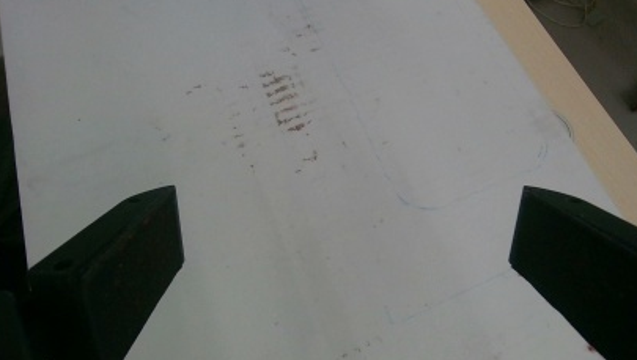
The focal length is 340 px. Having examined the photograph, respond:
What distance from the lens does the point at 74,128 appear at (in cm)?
30.0

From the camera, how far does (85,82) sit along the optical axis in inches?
12.45

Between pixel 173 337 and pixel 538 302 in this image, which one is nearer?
pixel 173 337

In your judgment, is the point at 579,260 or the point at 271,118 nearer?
the point at 579,260

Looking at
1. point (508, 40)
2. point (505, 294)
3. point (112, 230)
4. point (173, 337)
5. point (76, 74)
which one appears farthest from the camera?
point (508, 40)

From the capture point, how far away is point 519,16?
0.435 m

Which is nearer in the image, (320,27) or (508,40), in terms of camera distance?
(320,27)

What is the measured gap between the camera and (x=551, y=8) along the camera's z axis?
5.006ft

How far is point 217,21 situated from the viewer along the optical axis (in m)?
0.357

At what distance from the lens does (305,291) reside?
0.275m

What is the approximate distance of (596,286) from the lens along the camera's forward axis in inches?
2.81

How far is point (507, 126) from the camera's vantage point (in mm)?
353

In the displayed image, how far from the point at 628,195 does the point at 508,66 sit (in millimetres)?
183

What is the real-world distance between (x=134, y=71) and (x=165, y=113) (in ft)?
0.190

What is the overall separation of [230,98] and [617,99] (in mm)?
1679

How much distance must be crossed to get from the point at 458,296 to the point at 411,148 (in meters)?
0.137

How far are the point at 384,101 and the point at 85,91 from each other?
0.286m

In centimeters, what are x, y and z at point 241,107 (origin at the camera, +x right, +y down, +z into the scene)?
(-7.4, -6.9, 32.5)

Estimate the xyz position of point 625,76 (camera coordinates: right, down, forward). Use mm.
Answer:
(1269, -430, 1426)

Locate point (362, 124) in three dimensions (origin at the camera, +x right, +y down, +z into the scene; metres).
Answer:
(0.043, -0.054, 0.333)

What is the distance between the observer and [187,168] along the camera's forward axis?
11.75 inches

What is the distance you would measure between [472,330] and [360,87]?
242 mm

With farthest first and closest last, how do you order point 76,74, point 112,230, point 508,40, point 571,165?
point 508,40 → point 571,165 → point 76,74 → point 112,230
